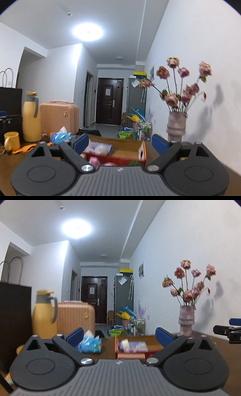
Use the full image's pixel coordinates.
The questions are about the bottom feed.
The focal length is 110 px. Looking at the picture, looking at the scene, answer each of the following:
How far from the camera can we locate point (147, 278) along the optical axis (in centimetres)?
217.5

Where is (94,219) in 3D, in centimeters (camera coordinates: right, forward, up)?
(-53.9, 186.9, 171.3)

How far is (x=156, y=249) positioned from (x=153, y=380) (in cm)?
197.7

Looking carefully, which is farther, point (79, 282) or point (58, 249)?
point (79, 282)

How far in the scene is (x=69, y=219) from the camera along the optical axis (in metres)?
1.743

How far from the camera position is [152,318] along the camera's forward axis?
1899 millimetres

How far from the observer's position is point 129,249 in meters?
3.135

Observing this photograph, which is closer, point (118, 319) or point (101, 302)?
point (118, 319)

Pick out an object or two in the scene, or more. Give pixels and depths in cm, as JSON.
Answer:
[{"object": "blue tissue pack", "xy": [90, 344], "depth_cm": 51.1}]

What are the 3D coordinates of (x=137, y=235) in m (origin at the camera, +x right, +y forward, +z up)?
(0.404, 2.345, 1.546)

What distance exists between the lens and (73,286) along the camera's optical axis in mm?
3989

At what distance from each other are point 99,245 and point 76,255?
1201 millimetres

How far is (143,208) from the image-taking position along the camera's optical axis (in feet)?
4.607

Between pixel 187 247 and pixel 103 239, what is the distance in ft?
8.177

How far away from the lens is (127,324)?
2756mm

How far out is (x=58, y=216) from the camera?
5.144 feet

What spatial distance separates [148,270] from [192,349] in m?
2.197

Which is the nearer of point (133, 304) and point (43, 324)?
point (43, 324)
